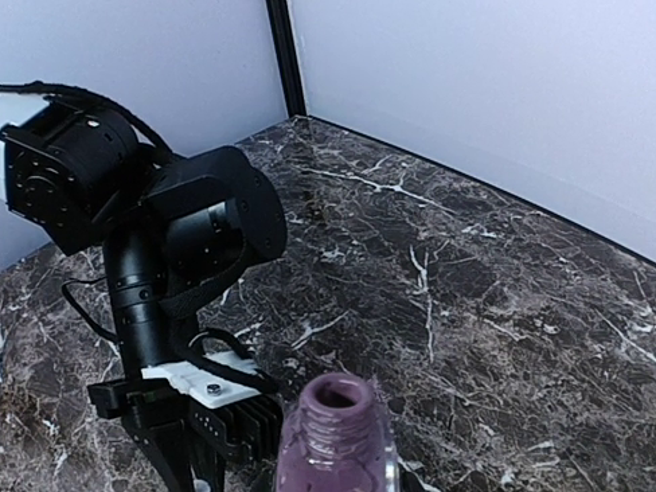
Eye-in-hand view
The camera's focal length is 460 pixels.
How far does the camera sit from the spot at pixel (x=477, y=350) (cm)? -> around 41.2 cm
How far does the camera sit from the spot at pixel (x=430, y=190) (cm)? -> around 63.6 cm
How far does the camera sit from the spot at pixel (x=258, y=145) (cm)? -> around 82.8 cm
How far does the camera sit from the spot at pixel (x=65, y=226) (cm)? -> around 23.8 cm
